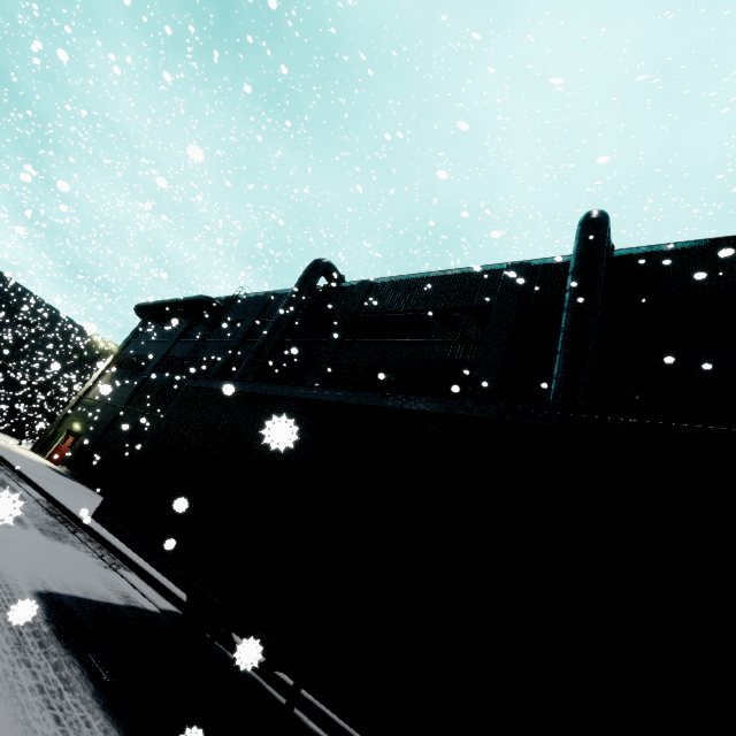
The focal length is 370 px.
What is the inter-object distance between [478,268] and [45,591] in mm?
10065

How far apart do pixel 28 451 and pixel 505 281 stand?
3339cm

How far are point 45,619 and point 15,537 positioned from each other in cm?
414

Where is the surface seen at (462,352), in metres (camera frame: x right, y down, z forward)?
(3.69, -0.60, 14.30)

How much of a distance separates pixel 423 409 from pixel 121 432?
25.2 m

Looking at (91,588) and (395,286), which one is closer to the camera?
(91,588)

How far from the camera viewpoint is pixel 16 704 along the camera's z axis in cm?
327

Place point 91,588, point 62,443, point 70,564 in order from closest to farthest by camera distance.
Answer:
point 91,588 → point 70,564 → point 62,443

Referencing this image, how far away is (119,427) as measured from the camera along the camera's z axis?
2372 centimetres

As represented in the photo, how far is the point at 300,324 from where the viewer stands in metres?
21.2

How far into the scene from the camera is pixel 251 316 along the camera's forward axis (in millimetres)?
23938

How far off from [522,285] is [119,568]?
1561cm

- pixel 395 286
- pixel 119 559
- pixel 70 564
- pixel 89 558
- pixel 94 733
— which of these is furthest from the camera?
pixel 395 286

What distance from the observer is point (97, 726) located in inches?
136

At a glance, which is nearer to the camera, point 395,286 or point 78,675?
point 78,675

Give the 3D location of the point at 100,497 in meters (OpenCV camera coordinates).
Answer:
(-13.65, 6.60, 18.78)

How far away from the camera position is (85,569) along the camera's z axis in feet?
25.3

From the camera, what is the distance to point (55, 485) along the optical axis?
15.6 m

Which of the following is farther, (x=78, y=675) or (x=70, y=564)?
(x=70, y=564)

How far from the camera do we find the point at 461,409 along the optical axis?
12.5 ft

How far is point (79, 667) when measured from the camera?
4234mm

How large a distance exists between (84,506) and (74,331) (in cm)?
4784

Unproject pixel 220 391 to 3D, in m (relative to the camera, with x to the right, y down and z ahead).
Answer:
(-2.61, 0.42, 6.51)
